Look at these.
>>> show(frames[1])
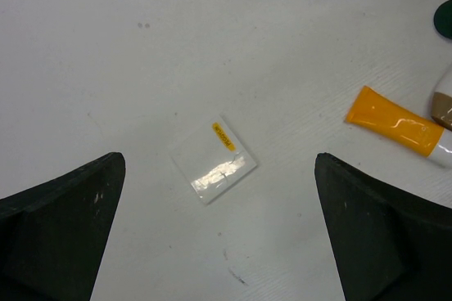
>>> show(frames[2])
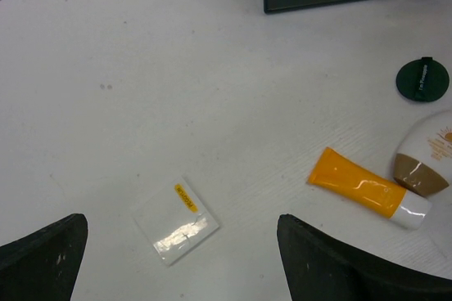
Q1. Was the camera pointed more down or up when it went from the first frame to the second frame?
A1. up

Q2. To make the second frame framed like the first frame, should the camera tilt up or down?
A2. down

